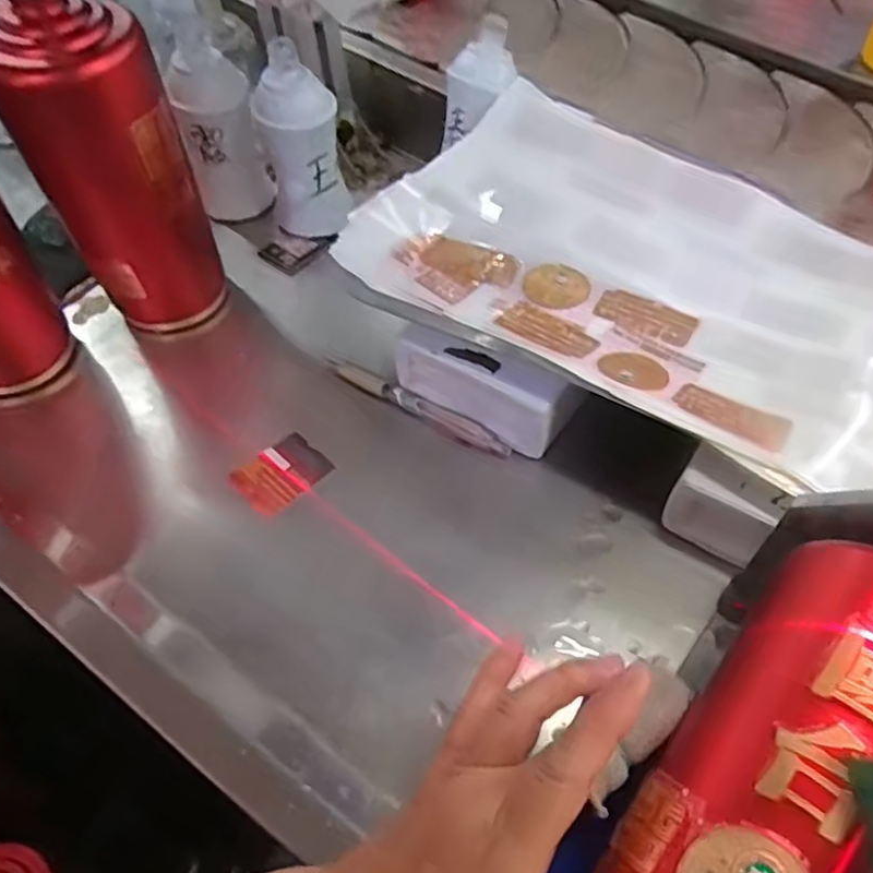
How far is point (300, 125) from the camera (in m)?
0.47
